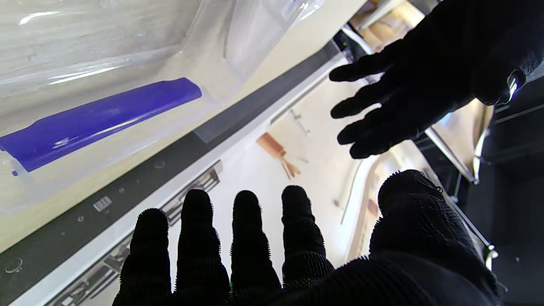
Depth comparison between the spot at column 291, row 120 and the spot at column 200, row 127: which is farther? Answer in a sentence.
Between the spot at column 291, row 120 and the spot at column 200, row 127, the one lying at greater depth is the spot at column 291, row 120.
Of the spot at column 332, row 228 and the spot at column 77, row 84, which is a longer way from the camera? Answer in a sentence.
When the spot at column 332, row 228 and the spot at column 77, row 84 are compared by camera distance, the farther is the spot at column 332, row 228.
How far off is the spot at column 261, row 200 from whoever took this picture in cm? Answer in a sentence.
Looking through the camera, the spot at column 261, row 200 is about 58.7 cm away.
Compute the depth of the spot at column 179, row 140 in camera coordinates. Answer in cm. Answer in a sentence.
Looking through the camera, the spot at column 179, row 140 is about 55.3 cm away.
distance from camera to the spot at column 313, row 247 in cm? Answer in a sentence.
The camera is separated from the spot at column 313, row 247 by 11.0 cm.
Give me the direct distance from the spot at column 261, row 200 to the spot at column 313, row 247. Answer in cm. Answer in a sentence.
The vector from the spot at column 261, row 200 to the spot at column 313, row 247 has a length of 48.4 cm.
